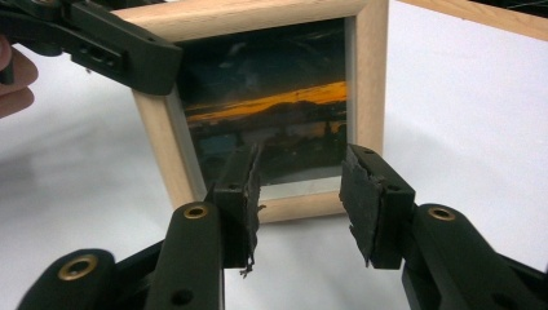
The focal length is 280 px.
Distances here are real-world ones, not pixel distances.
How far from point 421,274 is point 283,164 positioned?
102 millimetres

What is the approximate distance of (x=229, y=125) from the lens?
0.150 m

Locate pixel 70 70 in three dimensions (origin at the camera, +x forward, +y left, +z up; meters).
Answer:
(0.317, 0.231, 0.096)

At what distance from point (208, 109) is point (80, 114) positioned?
191 mm

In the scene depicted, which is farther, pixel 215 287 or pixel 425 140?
pixel 425 140

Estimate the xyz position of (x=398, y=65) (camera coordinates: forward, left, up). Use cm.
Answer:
(26.7, -12.0, 8.6)

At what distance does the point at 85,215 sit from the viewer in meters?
0.192

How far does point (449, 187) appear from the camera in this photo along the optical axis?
0.179 meters

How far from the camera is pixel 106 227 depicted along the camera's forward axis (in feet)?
0.603

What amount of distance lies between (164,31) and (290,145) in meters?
0.082

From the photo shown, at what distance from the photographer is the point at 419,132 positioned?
0.211 meters

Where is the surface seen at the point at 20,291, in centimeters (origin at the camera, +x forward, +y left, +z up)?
(16.3, 14.8, -8.0)

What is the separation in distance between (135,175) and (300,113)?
13.9 cm

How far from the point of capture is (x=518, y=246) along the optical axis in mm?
153

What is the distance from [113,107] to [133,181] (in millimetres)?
100

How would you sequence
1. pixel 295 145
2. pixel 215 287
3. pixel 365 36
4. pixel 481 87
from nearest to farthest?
pixel 215 287 → pixel 365 36 → pixel 295 145 → pixel 481 87

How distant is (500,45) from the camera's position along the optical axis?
10.72 inches

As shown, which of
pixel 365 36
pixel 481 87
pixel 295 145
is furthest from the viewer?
pixel 481 87

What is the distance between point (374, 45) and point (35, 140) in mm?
287

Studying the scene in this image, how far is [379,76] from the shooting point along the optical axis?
0.110 meters

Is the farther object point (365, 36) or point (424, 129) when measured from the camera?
point (424, 129)

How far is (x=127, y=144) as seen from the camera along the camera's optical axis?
232 mm

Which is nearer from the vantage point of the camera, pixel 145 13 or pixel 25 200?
pixel 145 13
